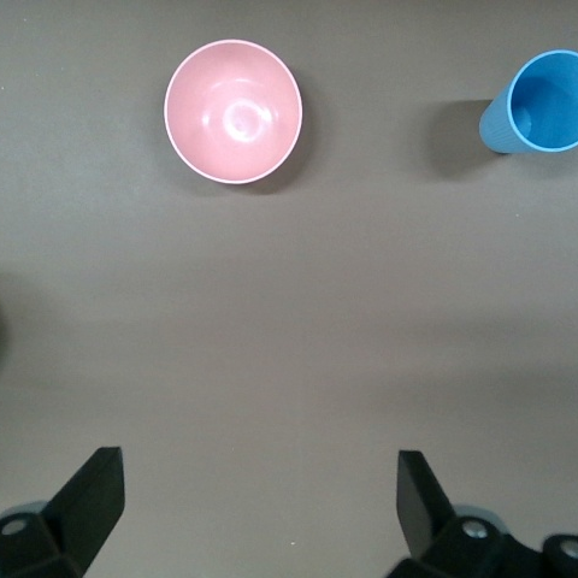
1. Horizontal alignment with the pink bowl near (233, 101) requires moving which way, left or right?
left
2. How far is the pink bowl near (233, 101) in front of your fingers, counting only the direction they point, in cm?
35.1
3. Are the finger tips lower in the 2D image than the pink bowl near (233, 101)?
yes
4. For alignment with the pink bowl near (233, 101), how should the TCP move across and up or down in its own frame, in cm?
5.2 left, 21.9 up
